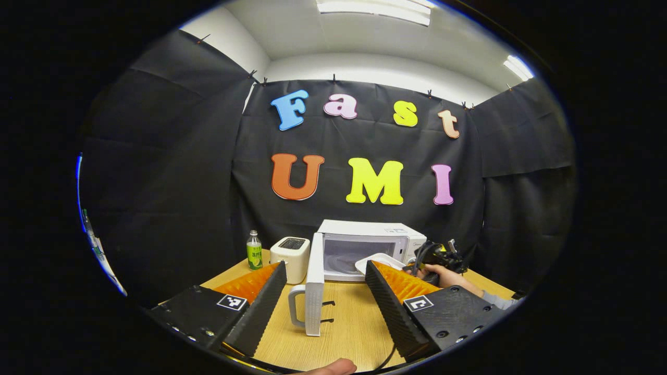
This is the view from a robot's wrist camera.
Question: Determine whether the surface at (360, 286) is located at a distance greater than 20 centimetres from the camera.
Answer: Yes

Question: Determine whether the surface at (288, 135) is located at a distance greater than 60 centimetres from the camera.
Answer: Yes

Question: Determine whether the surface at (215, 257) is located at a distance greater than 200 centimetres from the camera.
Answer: No

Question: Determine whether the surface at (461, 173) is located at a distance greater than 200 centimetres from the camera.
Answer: No

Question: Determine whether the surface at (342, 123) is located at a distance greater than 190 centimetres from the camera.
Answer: No

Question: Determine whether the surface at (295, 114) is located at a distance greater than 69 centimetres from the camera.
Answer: Yes

